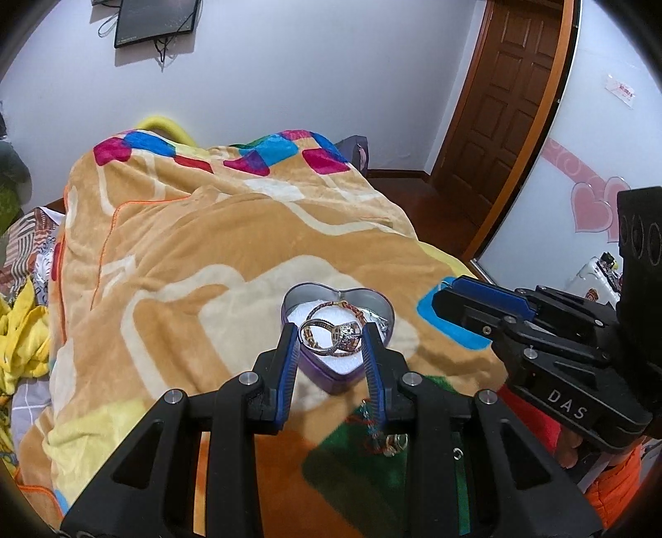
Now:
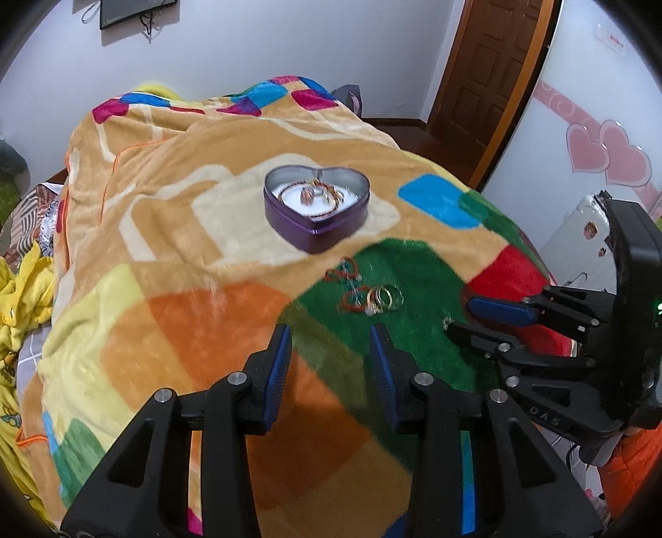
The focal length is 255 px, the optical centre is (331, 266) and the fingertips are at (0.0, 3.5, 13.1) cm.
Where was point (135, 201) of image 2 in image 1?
[137, 299]
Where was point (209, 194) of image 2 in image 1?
[219, 303]
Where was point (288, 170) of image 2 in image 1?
[307, 288]
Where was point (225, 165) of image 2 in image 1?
[236, 267]
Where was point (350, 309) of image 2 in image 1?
[370, 453]
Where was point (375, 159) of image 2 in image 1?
[394, 261]
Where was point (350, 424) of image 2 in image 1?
out of view
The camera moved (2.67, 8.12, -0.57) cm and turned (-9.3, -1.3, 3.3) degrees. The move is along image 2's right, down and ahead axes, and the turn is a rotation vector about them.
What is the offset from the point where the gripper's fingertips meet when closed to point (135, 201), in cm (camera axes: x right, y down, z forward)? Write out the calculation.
Same point in image 1: (137, 299)
Lens distortion: too large to triangulate
Depth by eye ≈ 20.9 cm
Right of the camera ≈ -21.2 cm
Down from the camera ≈ -7.1 cm
Offset = (right, down, depth) - fingertips = (-21.2, -7.1, 20.9) - (0.0, 3.5, 13.1) = (-21.2, -10.6, 7.8) cm
Would the fingertips close on that exact spot? no
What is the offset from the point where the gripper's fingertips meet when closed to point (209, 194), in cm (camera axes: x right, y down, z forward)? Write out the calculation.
Same point in image 1: (219, 303)
Lens distortion: too large to triangulate
Depth by eye ≈ 24.3 cm
Right of the camera ≈ -13.1 cm
Down from the camera ≈ -7.7 cm
Offset = (right, down, depth) - fingertips = (-13.1, -7.7, 24.3) - (0.0, 3.5, 13.1) = (-13.1, -11.2, 11.2) cm
Would the fingertips close on that exact spot? no
